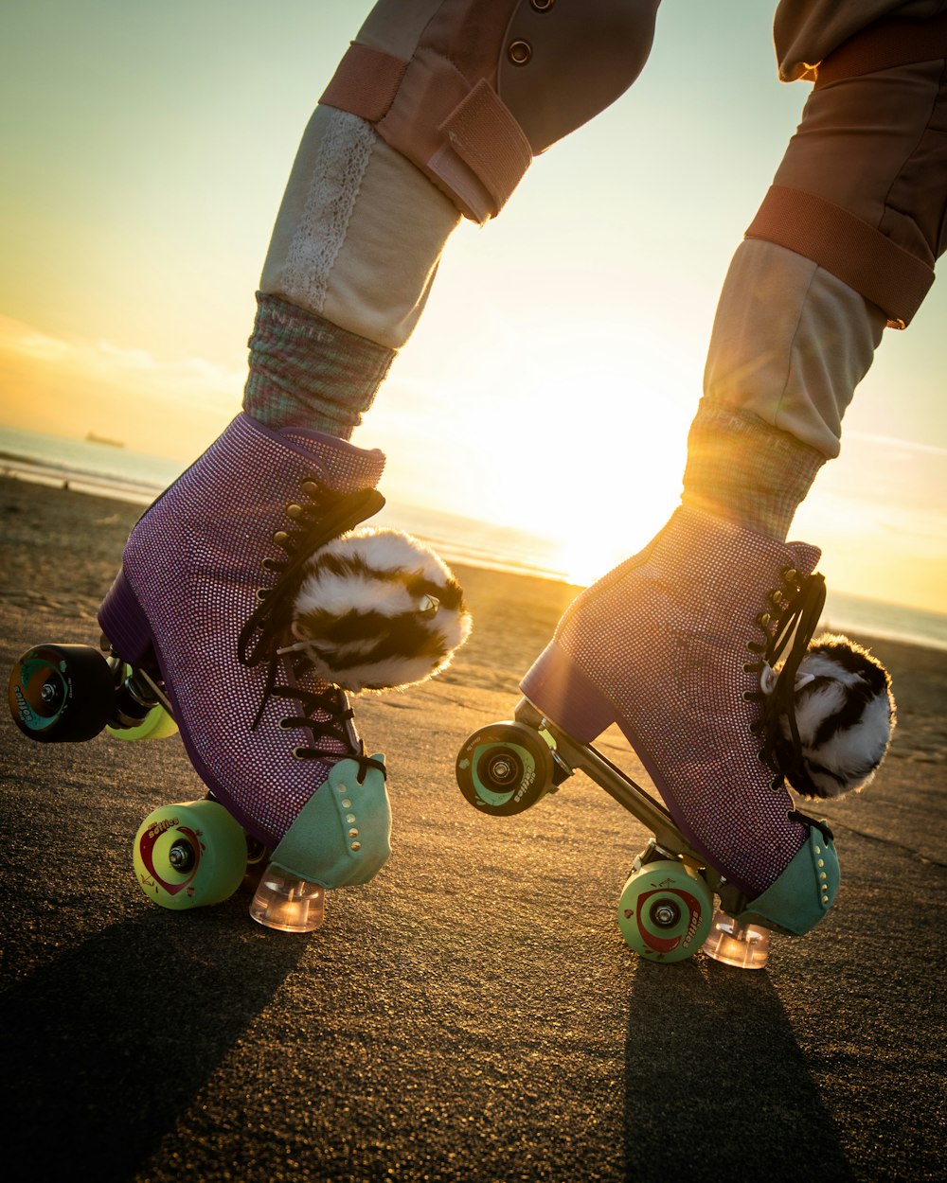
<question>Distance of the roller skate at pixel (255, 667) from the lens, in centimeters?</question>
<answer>58.0 centimeters.</answer>
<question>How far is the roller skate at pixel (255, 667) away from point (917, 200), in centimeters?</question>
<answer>49.4 centimeters.</answer>
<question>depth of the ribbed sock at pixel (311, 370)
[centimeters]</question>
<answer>58.3 centimeters.</answer>
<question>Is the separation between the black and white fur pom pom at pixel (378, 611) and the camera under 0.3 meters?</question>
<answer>No.</answer>
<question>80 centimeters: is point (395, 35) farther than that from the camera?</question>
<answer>No.</answer>
